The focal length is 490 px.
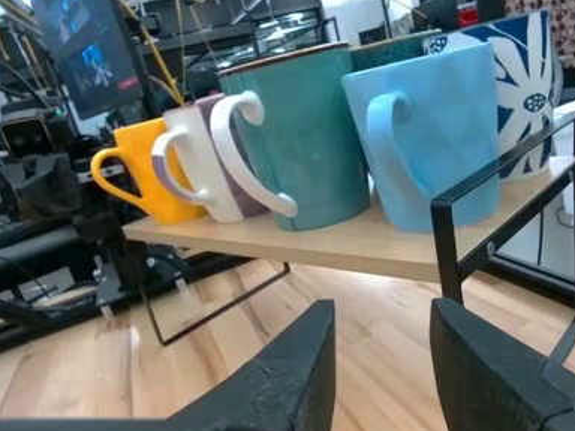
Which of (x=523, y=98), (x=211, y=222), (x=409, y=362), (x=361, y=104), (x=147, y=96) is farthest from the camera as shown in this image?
(x=147, y=96)

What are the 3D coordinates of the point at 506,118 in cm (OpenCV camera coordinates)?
(14.4, -6.3, 30.5)

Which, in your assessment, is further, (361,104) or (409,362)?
(409,362)

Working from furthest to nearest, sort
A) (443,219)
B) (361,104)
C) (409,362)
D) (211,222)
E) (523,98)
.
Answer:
(211,222) → (409,362) → (523,98) → (361,104) → (443,219)

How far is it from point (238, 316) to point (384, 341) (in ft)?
0.68

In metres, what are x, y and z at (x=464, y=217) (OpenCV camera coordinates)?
(0.105, 0.001, 0.277)

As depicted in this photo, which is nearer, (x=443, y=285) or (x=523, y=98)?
(x=443, y=285)

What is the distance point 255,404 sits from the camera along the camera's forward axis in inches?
2.40

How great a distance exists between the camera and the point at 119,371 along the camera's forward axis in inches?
21.37

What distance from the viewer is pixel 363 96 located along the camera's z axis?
0.881ft

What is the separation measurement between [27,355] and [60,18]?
93.8 centimetres

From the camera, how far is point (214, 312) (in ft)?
2.06

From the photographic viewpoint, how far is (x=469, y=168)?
268 mm

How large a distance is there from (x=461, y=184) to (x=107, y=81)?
3.575ft

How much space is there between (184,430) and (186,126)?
38.2 cm

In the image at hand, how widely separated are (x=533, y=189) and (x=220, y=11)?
4.94 metres

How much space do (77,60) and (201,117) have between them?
104.5cm

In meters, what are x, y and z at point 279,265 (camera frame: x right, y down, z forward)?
(-0.010, 0.075, 0.725)

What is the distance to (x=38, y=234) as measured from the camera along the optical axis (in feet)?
3.56

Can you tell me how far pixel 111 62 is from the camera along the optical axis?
3.666 ft

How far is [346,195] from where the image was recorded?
34.8 centimetres

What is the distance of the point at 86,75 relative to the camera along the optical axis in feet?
4.14

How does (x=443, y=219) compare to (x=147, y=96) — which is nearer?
(x=443, y=219)
